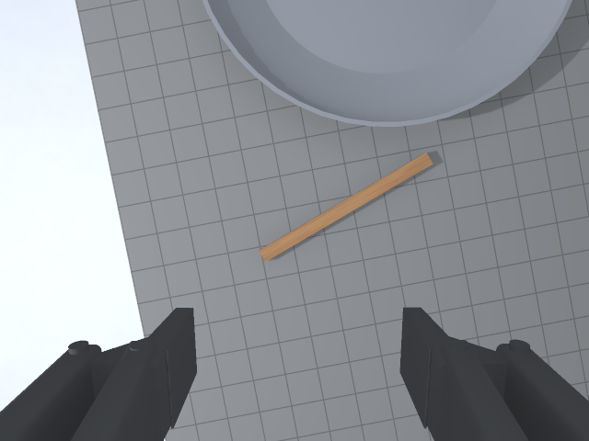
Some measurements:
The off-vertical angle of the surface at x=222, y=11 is 58 degrees.
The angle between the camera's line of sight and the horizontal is 89 degrees.
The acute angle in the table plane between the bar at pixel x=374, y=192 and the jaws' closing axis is 30 degrees.
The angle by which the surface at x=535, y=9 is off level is 25 degrees.
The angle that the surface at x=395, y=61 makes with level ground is 0 degrees.
